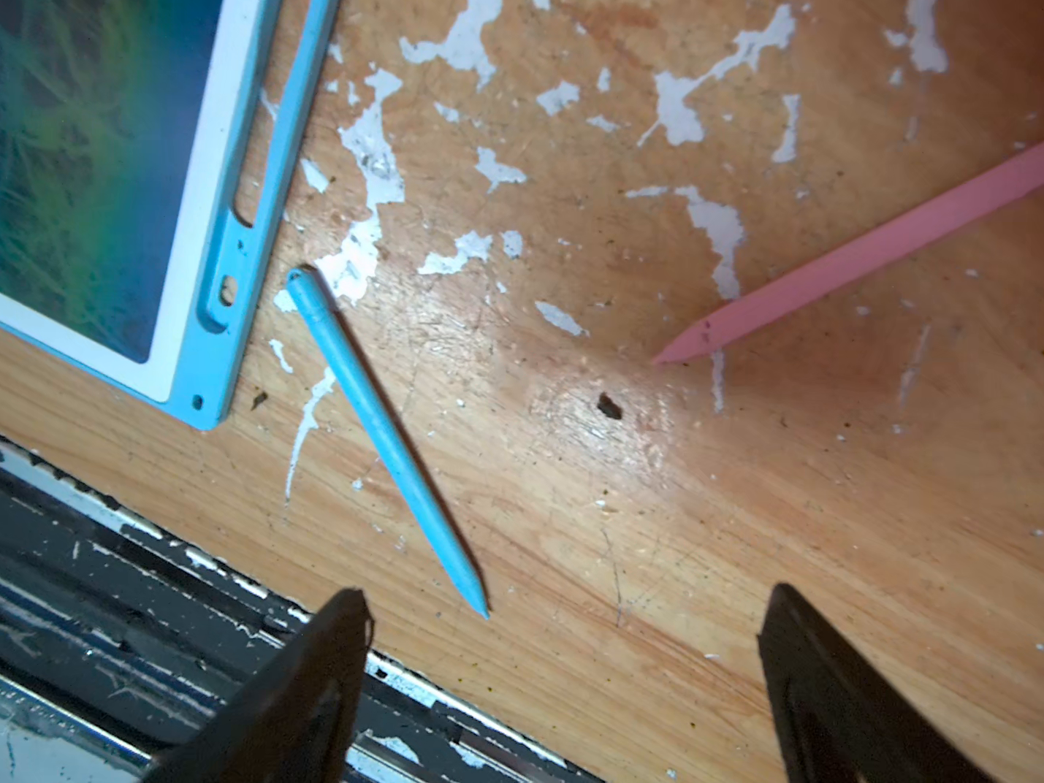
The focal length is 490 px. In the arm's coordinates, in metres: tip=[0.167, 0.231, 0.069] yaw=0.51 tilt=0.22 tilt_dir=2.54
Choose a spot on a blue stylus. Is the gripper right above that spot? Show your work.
Blue stylus: at (385, 437)
Spot straight below the gripper: (589, 467)
Offset right in the picture ≈ -0.061 m
Offset up in the picture ≈ 0.008 m
Picture right, in the arm's axes = (cos(yaw), sin(yaw)) = (cos(0.51), sin(0.51)) = (0.873, 0.488)
Picture up, in the arm's axes = (-sin(yaw), cos(yaw)) = (-0.488, 0.873)
Move = offset right × picture right + offset up × picture up = -0.061 × (0.873, 0.488) + 0.008 × (-0.488, 0.873) = (-0.057, -0.023) m
New position = tip + move = (0.167, 0.231) + (-0.057, -0.023) = (0.110, 0.208) m
Distance to move = √((-0.057)² + (-0.023)²) = 0.061 m
Lined up (within 0.02 m)? 0.061 ≥ 0.02, so no
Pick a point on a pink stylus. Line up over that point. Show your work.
Pink stylus: at (905, 232)
Spot straight below the gripper: (589, 467)
Offset right in the picture ≈ 0.076 m
Offset up in the picture ≈ 0.066 m
Picture right, in the arm's axes = (cos(yaw), sin(yaw)) = (cos(0.51), sin(0.51)) = (0.873, 0.488)
Picture up, in the arm's axes = (-sin(yaw), cos(yaw)) = (-0.488, 0.873)
Move = offset right × picture right + offset up × picture up = 0.076 × (0.873, 0.488) + 0.066 × (-0.488, 0.873) = (0.034, 0.095) m
New position = tip + move = (0.167, 0.231) + (0.034, 0.095) = (0.201, 0.326) m
Distance to move = √(0.034² + 0.095²) = 0.101 m
Lined up before moving (within 0.02 m)? 0.101 ≥ 0.02, so no
